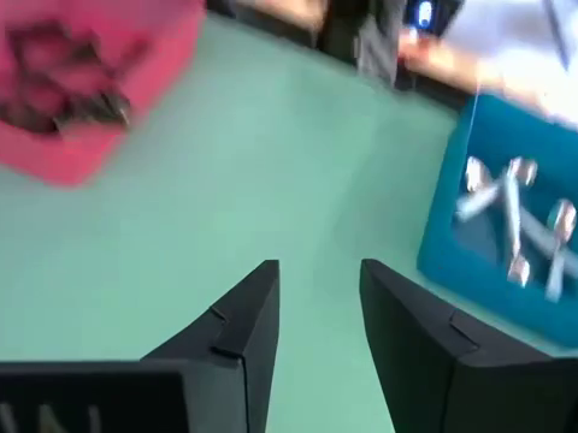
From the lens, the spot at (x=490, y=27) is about 2566 mm away.
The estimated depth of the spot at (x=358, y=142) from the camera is 443 mm.
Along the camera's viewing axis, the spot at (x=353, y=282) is 343 mm out.
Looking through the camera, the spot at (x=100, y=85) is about 397 mm away.
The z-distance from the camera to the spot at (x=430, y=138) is 479 mm.
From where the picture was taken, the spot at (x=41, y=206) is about 312 mm away.
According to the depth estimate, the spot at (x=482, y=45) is 2404 mm from the camera.
